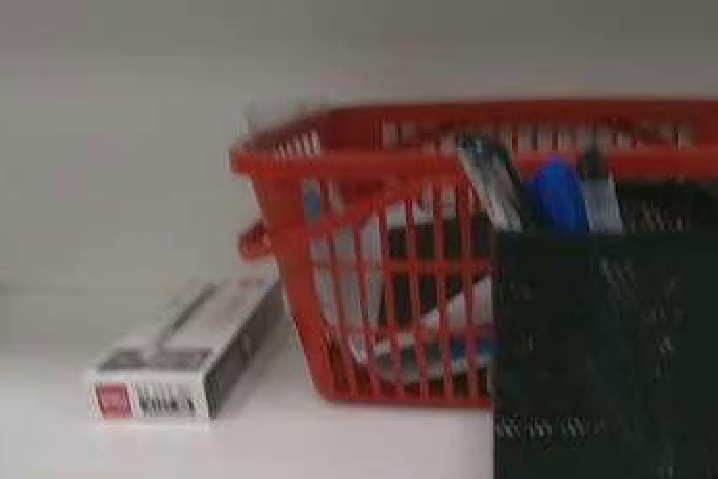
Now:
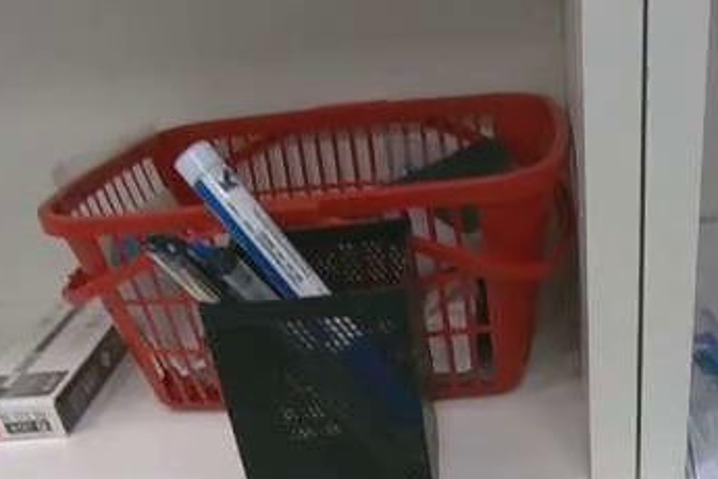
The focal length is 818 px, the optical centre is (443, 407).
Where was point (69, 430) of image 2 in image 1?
[213, 416]
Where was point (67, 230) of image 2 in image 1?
[261, 171]
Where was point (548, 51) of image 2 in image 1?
out of view
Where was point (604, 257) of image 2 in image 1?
out of view
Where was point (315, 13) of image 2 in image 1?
out of view
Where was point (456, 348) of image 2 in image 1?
hidden
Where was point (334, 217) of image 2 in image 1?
hidden
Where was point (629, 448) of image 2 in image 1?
out of view
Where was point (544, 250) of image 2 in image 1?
out of view
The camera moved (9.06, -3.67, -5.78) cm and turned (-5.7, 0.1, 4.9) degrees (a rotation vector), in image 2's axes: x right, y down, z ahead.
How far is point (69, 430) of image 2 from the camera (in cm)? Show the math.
Same point in image 1: (213, 416)
Lens distortion: small
Without the rotation = (213, 416) rotated by (5.7, -0.1, -4.9) degrees = (209, 354)
Parallax in x = 209 - 69 = 140 px
Pixels from centre = 209 - 443 = -234 px
Depth = (focal length * move right - pixels from centre * move ahead) / parallax = (818 * 9.06 - (-234) * (-5.78)) / 140 = (7411.08 - 1352.52) / 140 = 6058.56 / 140 = 43.3 cm
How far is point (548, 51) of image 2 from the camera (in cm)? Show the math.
Same point in image 1: out of view, so can't triangulate
Estimated depth: about 46.8 cm
